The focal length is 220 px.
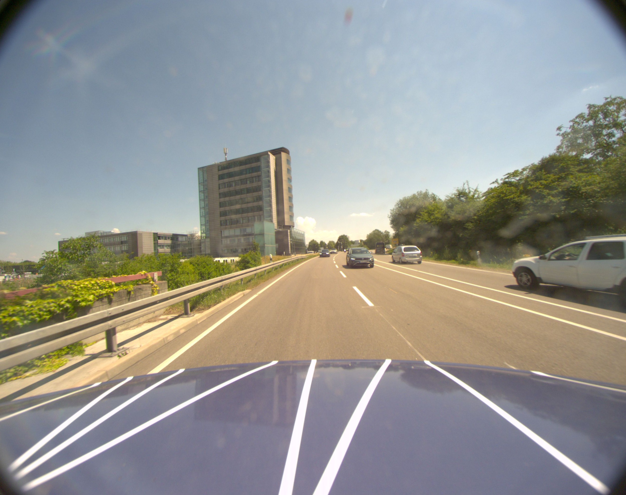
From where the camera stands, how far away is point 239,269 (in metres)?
37.4

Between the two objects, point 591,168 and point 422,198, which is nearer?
point 591,168

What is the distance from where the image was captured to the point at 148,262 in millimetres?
18705

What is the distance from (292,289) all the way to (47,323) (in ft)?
22.4

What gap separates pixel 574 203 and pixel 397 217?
1198 inches

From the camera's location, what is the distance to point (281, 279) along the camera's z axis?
12671 mm

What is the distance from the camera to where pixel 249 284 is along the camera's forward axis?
10807 mm

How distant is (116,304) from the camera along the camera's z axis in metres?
4.47

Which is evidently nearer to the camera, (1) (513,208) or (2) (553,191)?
(2) (553,191)

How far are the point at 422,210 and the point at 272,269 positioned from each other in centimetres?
3538

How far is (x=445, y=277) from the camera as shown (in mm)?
10869

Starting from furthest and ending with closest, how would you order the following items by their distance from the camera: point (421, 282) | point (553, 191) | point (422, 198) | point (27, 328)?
point (422, 198), point (553, 191), point (421, 282), point (27, 328)

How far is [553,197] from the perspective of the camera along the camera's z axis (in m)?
14.8

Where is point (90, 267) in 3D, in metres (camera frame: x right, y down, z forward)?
(-14.20, 1.14, 13.97)

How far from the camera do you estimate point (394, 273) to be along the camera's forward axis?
1292cm

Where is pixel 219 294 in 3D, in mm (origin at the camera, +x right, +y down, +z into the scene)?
(-3154, 1493, 7354)

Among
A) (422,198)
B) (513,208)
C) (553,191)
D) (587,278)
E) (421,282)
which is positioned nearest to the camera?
(587,278)

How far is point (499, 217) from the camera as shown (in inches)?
726

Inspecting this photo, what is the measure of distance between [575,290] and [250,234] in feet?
262

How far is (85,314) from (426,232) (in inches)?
1420

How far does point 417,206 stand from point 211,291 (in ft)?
137

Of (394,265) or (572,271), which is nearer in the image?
(572,271)

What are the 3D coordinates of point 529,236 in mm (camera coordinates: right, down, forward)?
(15319, -930, 15674)
